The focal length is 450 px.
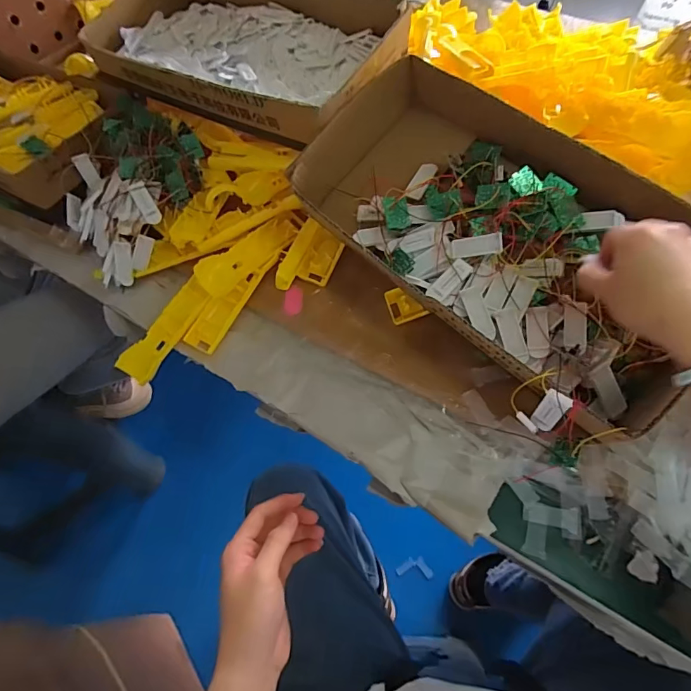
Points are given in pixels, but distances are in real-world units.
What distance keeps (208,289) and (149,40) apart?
1.365 feet

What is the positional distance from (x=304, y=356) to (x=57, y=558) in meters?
1.060

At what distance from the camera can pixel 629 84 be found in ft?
1.847

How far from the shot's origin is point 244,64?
58.5 cm

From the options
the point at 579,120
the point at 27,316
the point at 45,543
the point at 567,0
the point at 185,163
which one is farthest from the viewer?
the point at 567,0

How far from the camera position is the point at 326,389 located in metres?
0.514

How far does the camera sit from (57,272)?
656 mm

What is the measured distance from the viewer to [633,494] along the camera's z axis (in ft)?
1.373

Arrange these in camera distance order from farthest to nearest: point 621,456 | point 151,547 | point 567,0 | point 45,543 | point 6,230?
point 567,0, point 151,547, point 45,543, point 6,230, point 621,456

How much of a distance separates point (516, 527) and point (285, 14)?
28.50 inches

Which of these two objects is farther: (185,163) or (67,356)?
(67,356)

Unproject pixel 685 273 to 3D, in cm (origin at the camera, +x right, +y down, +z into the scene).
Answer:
(23.7, -5.0, 30.3)

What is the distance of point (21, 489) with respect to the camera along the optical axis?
106.2 centimetres

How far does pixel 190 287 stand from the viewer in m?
0.572

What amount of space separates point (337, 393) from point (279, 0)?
0.575 meters

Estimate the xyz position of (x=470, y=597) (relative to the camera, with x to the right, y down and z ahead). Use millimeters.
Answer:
(266, 533, 976)

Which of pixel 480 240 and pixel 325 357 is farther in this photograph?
pixel 325 357

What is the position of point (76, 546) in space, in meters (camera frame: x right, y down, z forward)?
(-0.695, 0.518, 1.204)

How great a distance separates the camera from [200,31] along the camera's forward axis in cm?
64.1

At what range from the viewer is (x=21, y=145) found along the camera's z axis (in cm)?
62.4

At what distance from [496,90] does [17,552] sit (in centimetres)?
138.2

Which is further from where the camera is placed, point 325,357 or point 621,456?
point 325,357

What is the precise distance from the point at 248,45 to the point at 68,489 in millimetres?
1100
